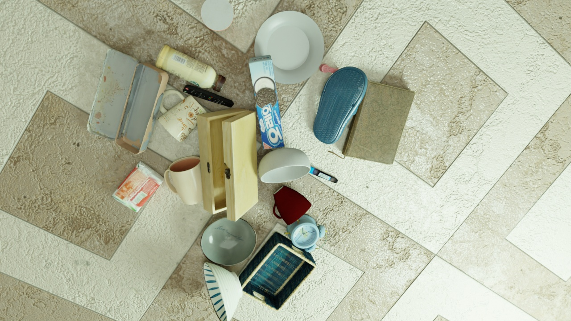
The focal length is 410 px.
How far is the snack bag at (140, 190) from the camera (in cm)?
104.8
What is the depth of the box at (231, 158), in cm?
100.8
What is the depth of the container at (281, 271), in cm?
117.3
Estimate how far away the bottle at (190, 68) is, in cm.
96.9
